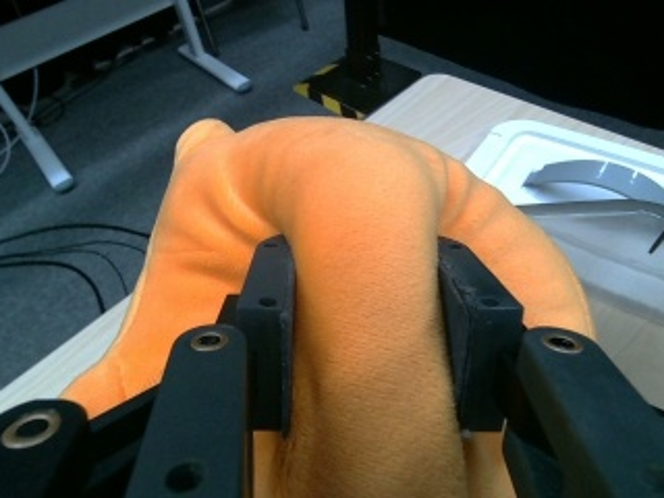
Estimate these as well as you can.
Could you estimate how far point [355, 443] is from the camera (inches)?
3.1
Could you estimate how far point [210, 48] is from the camera (inches)?
79.4
Could you estimate how far point [606, 71] is from the camera (inches)?
41.7
